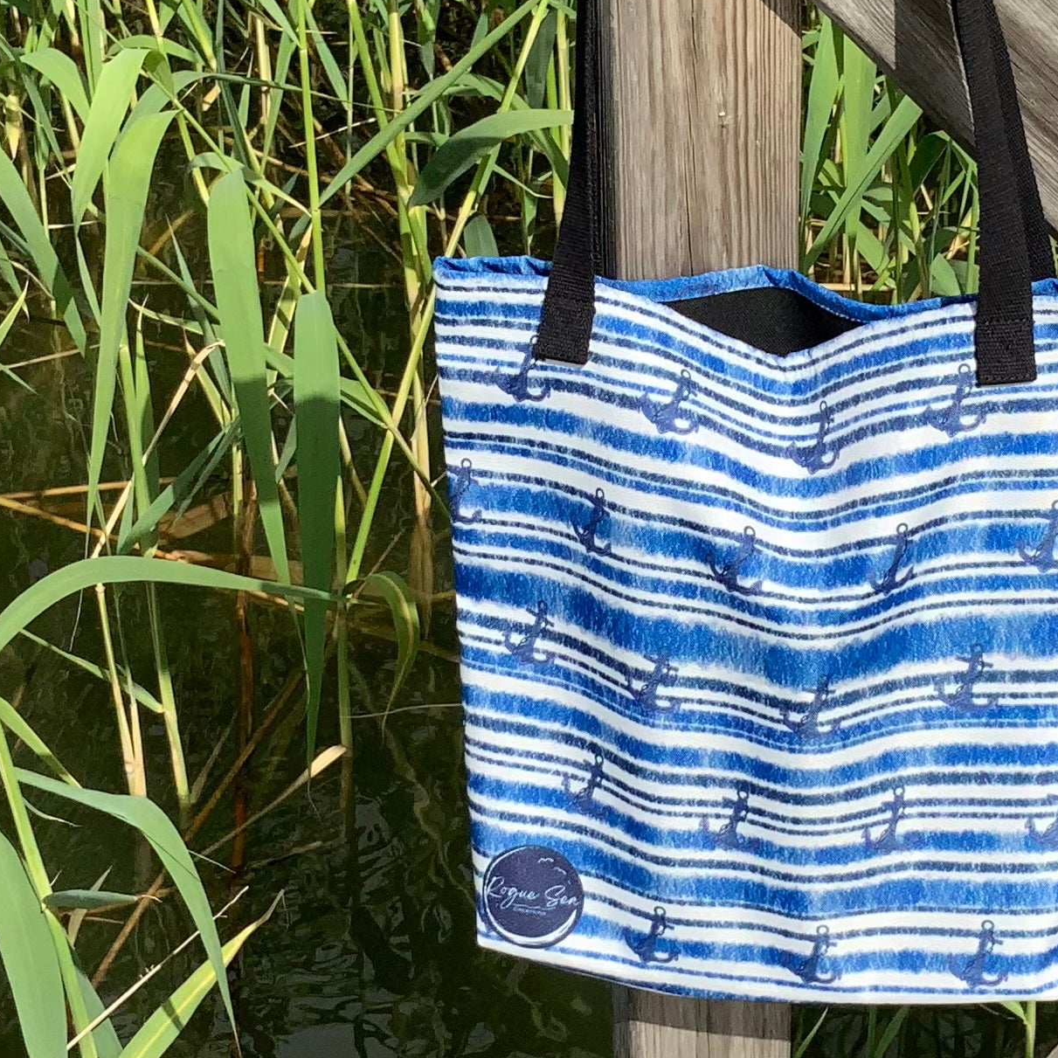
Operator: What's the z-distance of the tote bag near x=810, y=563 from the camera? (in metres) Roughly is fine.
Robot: 1.3 m.
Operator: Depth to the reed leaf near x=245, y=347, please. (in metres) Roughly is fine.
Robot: 1.8 m.
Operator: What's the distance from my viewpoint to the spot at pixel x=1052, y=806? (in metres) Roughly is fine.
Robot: 1.4 m.
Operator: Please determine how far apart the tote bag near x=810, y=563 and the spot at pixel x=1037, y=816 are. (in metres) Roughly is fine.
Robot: 0.2 m.
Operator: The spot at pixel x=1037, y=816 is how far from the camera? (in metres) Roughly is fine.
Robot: 1.4 m.
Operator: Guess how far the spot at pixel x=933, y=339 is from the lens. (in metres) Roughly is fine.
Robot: 1.3 m.
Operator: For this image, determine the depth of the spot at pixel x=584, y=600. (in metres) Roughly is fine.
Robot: 1.4 m.
